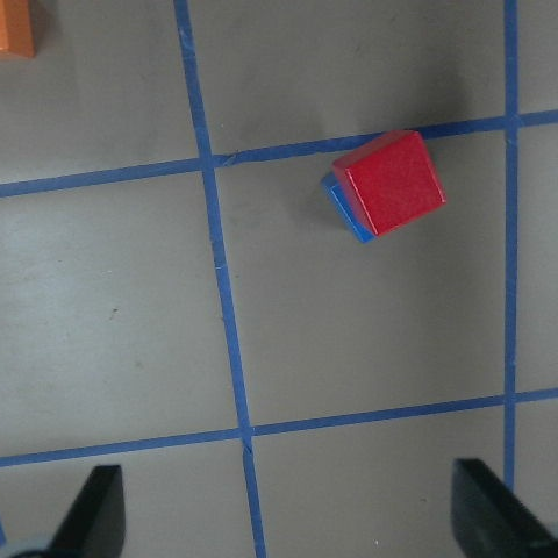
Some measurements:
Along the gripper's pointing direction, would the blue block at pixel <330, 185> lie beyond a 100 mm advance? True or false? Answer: true
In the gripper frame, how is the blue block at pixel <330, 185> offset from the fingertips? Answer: right: 4.9 cm, up: 9.9 cm, forward: 23.7 cm
